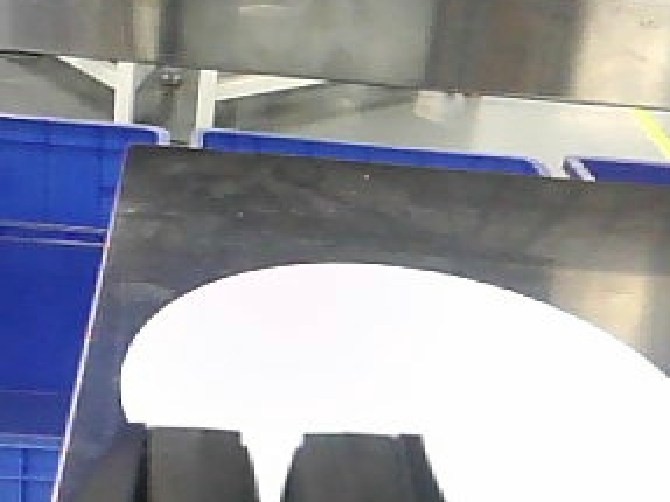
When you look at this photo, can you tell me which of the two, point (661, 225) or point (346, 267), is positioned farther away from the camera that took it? point (661, 225)
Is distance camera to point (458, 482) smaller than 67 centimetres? Yes.
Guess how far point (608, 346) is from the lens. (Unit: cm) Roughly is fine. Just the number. 39
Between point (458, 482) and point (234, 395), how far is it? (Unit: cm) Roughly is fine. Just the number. 8
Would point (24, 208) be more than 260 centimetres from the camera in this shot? No.
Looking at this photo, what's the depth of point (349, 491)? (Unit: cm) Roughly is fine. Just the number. 10
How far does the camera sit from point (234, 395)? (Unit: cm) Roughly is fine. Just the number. 37
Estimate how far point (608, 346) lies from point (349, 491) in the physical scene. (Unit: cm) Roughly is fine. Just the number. 30
